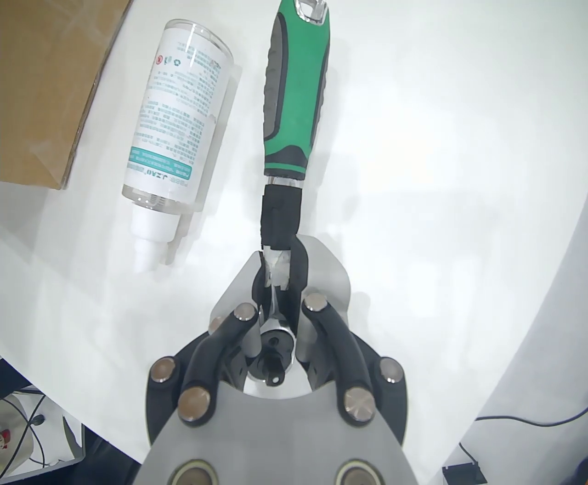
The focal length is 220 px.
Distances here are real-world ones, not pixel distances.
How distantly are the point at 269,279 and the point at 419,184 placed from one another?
4.08 inches

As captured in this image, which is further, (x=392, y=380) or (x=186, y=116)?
(x=186, y=116)

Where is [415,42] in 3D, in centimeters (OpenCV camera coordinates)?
(7.5, -11.7, 12.4)

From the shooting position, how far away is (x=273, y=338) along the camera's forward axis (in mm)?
103

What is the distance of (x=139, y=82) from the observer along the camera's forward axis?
0.502 ft

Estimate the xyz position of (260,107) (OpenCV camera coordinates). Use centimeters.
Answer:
(-1.9, -8.3, 13.8)

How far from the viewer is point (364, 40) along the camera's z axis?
0.420 feet

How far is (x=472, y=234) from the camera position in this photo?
0.411 ft

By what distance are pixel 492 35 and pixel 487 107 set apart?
1.80 inches

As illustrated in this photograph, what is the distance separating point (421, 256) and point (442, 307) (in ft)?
0.110

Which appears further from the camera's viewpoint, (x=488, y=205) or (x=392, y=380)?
(x=488, y=205)

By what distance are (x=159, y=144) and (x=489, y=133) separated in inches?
7.25

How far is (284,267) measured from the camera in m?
0.107

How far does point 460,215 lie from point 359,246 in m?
0.061

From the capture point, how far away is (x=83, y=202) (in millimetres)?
166

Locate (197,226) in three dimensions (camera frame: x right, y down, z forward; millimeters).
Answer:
(-62, -7, 147)

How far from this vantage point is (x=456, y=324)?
13.0 centimetres

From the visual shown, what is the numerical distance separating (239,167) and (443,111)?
12.7 cm

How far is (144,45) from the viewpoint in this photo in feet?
0.494

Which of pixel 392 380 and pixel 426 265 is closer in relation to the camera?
pixel 392 380

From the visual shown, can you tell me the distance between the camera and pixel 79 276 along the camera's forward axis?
0.563 feet
